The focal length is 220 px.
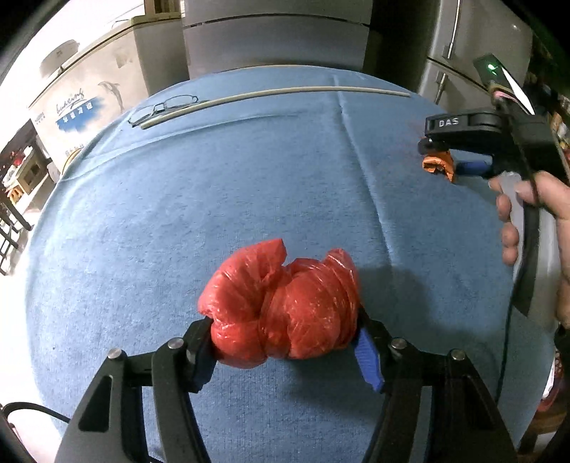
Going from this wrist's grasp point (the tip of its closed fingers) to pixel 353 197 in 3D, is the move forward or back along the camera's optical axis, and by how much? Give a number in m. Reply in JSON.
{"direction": "forward", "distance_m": 0.031}

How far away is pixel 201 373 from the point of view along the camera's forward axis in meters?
0.066

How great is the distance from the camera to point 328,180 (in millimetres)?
171

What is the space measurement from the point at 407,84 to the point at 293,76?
614 mm

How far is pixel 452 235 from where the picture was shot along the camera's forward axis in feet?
0.475

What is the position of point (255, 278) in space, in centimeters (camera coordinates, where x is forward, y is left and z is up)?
(9.2, 1.2, -1.4)

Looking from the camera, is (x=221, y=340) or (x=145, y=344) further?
(x=145, y=344)

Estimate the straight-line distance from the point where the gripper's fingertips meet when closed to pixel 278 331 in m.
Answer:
0.049

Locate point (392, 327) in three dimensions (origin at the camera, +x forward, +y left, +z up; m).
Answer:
(0.109, -0.062, -0.048)

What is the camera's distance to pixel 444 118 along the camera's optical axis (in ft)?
0.469

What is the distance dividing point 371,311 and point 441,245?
0.282 ft

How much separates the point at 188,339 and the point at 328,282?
0.063m

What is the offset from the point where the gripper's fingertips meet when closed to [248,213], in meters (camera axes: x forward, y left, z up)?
(0.020, 0.025, 0.056)

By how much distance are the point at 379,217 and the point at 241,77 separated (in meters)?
0.436

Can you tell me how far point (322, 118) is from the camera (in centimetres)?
23.8

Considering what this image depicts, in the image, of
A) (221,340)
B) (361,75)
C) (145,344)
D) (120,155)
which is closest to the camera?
(221,340)

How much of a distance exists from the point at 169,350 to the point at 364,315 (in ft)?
0.275

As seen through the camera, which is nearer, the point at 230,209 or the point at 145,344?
the point at 145,344

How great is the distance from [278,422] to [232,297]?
0.069 metres

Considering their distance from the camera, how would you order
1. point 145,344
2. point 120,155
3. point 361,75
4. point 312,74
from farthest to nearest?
point 361,75
point 312,74
point 120,155
point 145,344

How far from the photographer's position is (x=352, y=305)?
9.0 cm

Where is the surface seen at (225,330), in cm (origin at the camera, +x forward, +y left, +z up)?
(8.1, 2.3, -3.4)

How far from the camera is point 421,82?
500mm

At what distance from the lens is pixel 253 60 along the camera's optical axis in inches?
19.86

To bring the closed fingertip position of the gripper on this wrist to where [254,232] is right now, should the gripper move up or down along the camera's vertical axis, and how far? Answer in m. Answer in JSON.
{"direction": "up", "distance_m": 0.042}

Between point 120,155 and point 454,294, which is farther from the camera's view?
point 120,155

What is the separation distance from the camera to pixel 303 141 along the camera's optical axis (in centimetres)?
20.3
